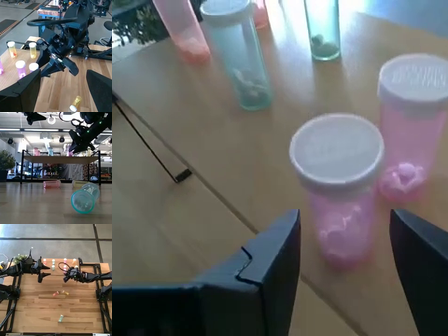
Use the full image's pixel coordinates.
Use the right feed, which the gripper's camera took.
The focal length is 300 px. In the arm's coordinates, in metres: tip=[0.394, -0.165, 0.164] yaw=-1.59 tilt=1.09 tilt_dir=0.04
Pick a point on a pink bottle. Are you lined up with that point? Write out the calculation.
Pink bottle: at (337, 187)
Where the gripper would land if lowered vertically: (350, 218)
Gap right in the picture ≈ -0.003 m
Gap up in the picture ≈ -0.011 m, after correcting for the viewing angle (in raw pixels, the point is above the landing spot)
Picture right, in the arm's axes = (cos(yaw), sin(yaw)) = (cos(-1.59), sin(-1.59)) = (-0.019, -1.000)
Picture up, in the arm's axes = (-sin(yaw), cos(yaw)) = (1.000, -0.019)
Move = gap right × picture right + gap up × picture up = -0.003 × (-0.019, -1.000) + (-0.011) × (1.000, -0.019) = (-0.011, 0.003) m
Target = tip + move = (0.394, -0.165) + (-0.011, 0.003) = (0.383, -0.162) m
Distance to move = √((-0.011)² + 0.003²) = 0.011 m
Lined up (within 0.02 m)? 0.011 < 0.02, so yes
